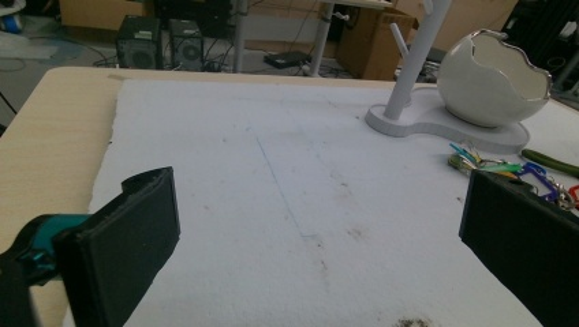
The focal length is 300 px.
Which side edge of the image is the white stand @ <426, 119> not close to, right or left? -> left
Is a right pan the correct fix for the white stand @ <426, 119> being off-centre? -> yes
